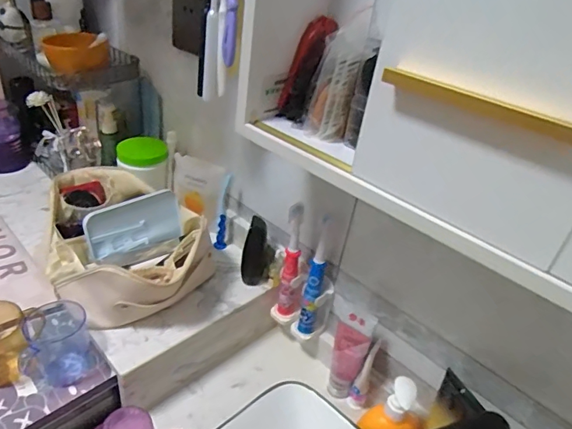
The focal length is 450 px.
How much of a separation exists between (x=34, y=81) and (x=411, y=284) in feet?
2.625

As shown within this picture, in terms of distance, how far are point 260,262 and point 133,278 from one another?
0.210 meters

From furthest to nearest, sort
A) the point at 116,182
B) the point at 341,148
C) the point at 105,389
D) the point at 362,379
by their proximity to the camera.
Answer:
the point at 116,182, the point at 362,379, the point at 105,389, the point at 341,148

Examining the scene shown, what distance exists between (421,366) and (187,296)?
0.336m

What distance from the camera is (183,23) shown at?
680 mm

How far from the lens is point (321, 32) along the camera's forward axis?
1.547 feet

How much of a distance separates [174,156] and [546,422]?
61.2 cm

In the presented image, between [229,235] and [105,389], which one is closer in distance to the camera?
[105,389]

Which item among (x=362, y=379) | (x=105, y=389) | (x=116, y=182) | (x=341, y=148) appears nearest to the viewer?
(x=341, y=148)

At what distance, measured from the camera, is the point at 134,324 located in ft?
1.960

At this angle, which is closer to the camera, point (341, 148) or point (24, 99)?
point (341, 148)

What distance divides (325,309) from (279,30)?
40.1 centimetres

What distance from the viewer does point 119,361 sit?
55.3cm

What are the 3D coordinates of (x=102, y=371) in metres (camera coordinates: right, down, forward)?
(-0.239, 0.204, 0.568)

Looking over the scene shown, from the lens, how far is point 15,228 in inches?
27.90

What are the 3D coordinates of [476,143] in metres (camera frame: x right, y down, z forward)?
(0.139, -0.052, 0.344)

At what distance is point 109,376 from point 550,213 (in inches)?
20.43

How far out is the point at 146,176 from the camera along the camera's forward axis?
2.514 feet

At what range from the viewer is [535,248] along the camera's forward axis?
33.4 cm

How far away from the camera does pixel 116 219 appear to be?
2.099 feet

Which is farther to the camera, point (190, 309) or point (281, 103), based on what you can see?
point (190, 309)

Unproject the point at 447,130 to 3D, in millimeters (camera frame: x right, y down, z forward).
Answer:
(122, -64, 354)

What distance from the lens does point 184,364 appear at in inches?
24.63
